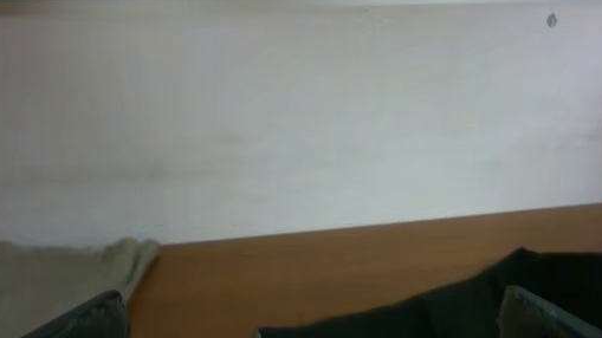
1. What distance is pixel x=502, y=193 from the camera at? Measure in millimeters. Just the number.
686
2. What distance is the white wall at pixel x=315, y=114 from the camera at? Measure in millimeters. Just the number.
620
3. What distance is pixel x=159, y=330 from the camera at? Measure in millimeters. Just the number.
454
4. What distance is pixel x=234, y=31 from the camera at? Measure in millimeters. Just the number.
577
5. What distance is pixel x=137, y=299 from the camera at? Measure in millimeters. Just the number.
518
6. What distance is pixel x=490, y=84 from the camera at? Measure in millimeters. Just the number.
626
